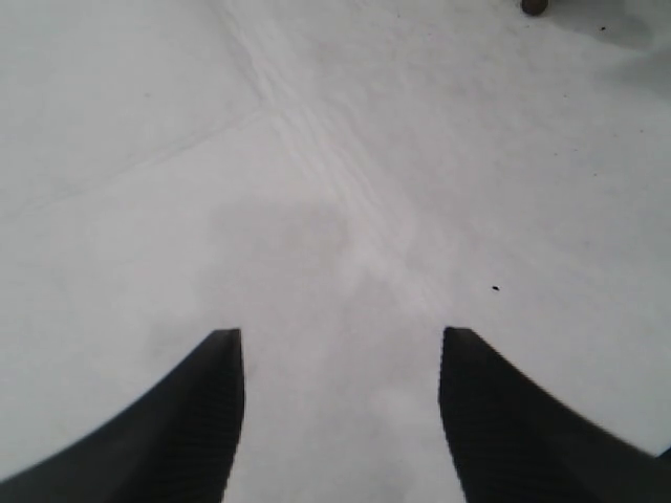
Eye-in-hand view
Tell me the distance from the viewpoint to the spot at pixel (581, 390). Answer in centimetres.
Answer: Somewhere near 30.2 cm.
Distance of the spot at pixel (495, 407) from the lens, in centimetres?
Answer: That's 8.6 cm.
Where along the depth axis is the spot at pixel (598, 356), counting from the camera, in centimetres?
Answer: Approximately 31.0 cm.
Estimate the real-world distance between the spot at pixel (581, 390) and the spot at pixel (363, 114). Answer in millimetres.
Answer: Just about 228 mm.
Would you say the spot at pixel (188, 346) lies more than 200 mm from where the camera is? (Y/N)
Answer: Y
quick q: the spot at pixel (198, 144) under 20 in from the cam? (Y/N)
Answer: Y
